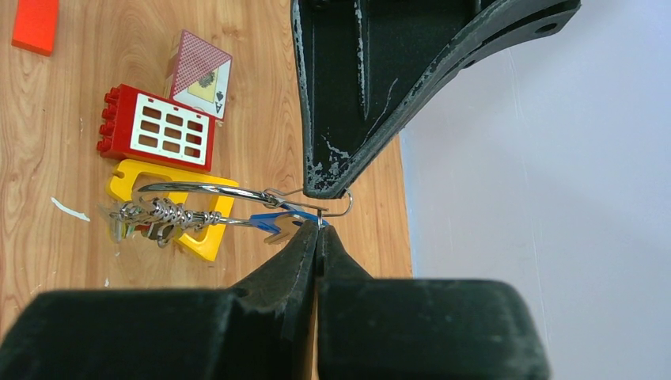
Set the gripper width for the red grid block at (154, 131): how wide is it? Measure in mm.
Maybe 65 mm.
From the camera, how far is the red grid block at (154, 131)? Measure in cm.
Approximately 32 cm.
